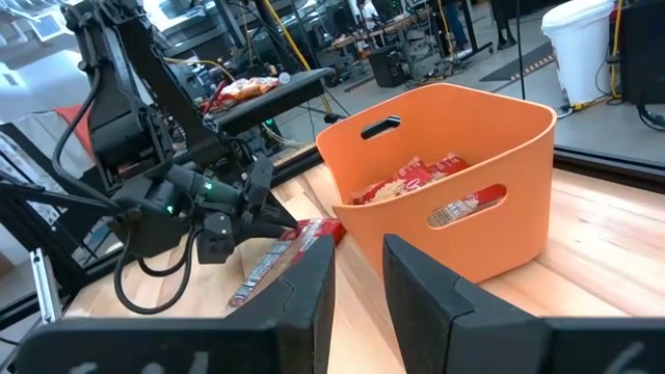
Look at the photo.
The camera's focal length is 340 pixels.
my fingertips and the basket seen at <444, 118>, less than 30 inches apart? Return JSON.

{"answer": true}

